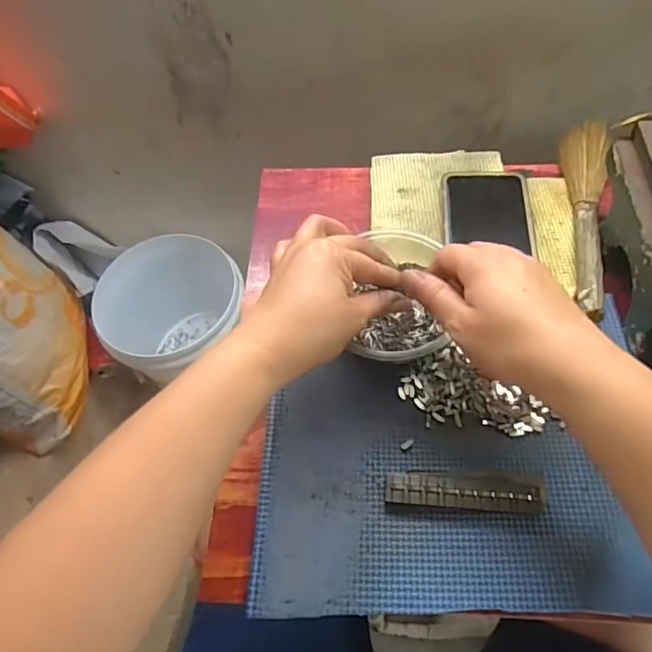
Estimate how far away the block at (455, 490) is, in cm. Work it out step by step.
Opposite edges: (385, 485), (545, 496)
Actual size parallel to the image plane: about 10.7 cm
Size in pixels = sqrt((545 - 385)^2 + (496 - 485)^2) = 160 px
Focal length: about 510 px
Depth = focal length * actual size / size in pixels = 510 * 10.7 / 160 = 34.1 cm
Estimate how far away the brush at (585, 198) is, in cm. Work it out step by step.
Opposite edges: (596, 121), (587, 315)
Actual size parallel to the image plane: about 17.1 cm
Size in pixels = sqrt((596 - 587)^2 + (315 - 121)^2) = 194 px
Depth = focal length * actual size / size in pixels = 510 * 17.1 / 194 = 45.0 cm
